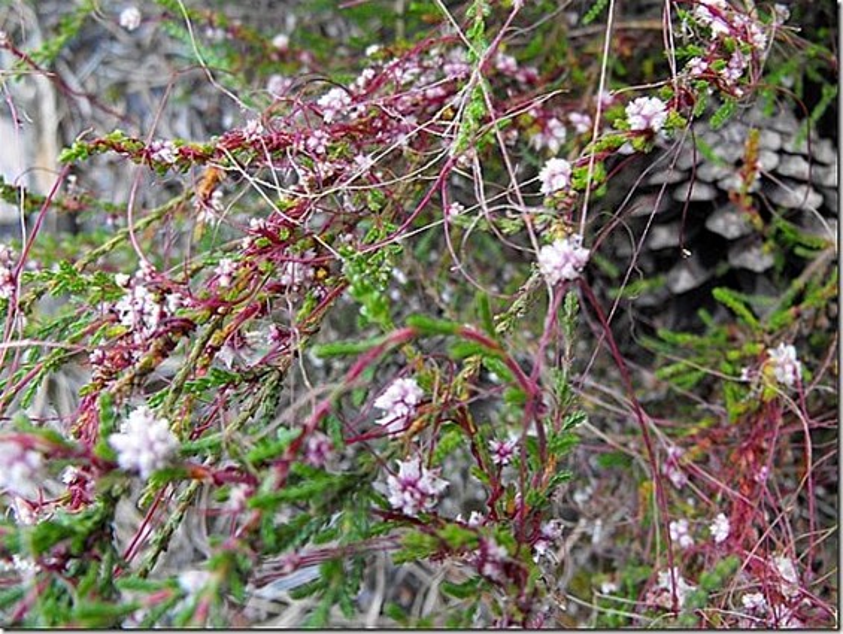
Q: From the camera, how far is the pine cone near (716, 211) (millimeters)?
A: 272 mm.
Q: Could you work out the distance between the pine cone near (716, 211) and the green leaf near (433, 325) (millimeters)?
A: 116 mm.
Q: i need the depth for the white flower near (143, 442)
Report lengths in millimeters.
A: 171 mm.
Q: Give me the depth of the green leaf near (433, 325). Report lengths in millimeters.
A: 175 mm.
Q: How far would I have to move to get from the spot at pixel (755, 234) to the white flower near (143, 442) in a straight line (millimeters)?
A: 150 mm.
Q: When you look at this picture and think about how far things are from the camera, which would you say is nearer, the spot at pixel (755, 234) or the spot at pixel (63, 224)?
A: The spot at pixel (755, 234).
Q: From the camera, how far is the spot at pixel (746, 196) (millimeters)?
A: 265 mm.
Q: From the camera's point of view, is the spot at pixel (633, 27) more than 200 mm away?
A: Yes.
